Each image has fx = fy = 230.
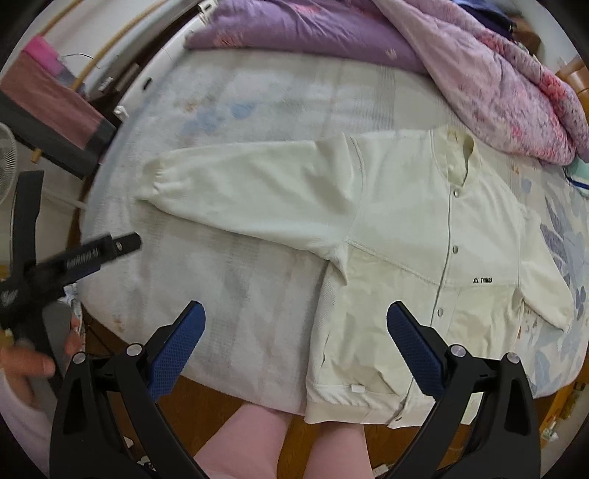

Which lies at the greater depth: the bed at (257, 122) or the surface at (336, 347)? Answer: bed at (257, 122)
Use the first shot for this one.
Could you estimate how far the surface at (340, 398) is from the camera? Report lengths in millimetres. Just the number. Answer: 328
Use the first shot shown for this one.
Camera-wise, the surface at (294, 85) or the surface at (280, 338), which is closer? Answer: surface at (280, 338)
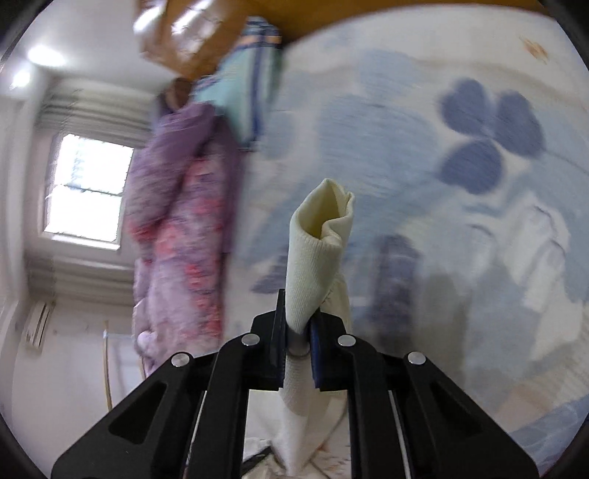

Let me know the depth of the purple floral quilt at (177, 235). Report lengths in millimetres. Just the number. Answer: 535
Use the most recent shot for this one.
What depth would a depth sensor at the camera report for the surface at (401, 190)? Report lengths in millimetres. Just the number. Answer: 252
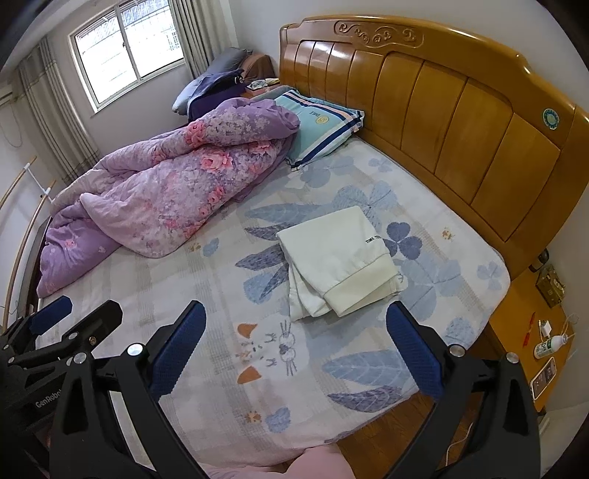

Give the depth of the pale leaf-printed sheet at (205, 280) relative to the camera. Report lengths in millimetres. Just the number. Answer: 641
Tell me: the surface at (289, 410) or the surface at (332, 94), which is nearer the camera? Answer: surface at (289, 410)
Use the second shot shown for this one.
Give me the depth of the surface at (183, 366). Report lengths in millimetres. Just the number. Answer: 57
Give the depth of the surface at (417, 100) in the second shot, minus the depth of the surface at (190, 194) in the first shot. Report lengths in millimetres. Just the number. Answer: -199
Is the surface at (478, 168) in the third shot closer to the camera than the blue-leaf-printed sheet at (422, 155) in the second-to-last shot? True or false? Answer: false
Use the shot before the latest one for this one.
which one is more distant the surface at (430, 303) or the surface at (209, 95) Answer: surface at (209, 95)
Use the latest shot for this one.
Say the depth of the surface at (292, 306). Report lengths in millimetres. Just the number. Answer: 552
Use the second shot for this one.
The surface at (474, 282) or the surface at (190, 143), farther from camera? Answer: surface at (190, 143)
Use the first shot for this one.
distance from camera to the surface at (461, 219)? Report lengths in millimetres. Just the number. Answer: 373
